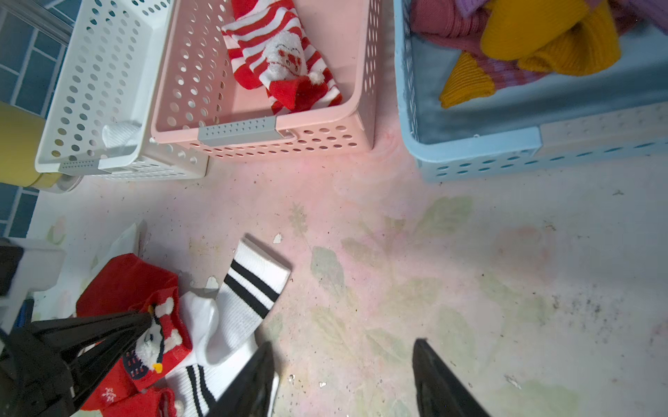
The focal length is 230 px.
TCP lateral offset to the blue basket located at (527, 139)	9.7 cm right
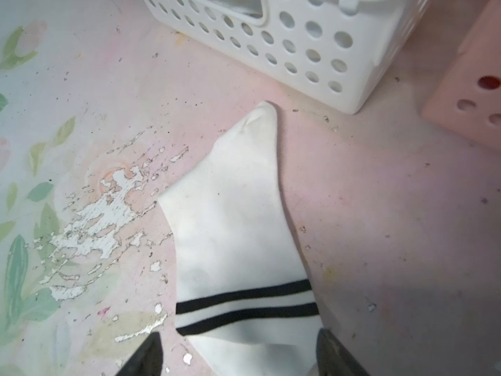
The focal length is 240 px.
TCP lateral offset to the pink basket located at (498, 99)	11.4 cm right
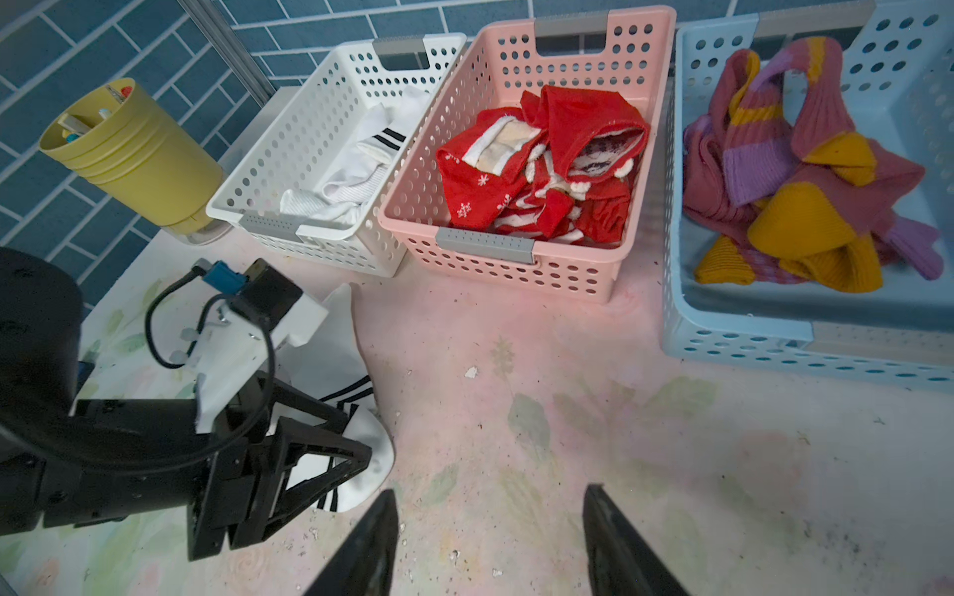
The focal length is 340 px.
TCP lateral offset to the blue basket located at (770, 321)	15.9 cm right
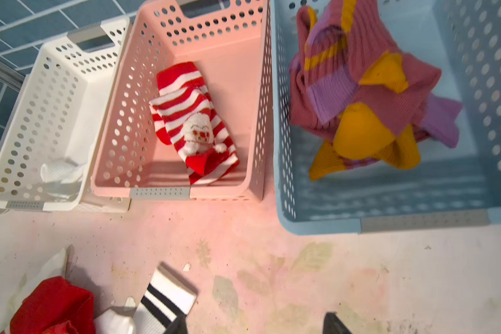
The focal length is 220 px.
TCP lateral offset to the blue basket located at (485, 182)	24.4 cm right
